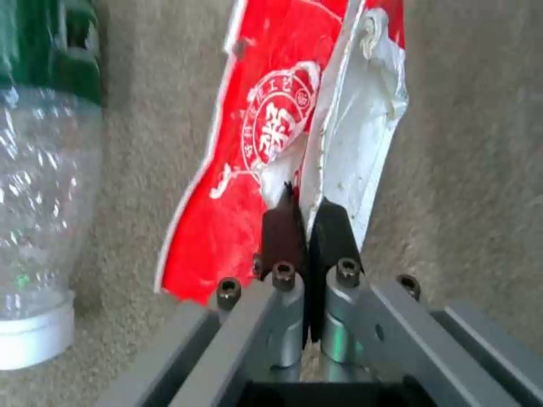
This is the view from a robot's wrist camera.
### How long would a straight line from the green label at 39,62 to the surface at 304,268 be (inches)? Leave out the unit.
5.4

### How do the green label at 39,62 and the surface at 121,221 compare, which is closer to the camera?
green label at 39,62

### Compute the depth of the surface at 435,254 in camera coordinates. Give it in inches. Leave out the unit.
6.9

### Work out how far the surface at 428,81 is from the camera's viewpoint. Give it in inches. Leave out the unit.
7.0

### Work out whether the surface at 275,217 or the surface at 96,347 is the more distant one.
surface at 96,347

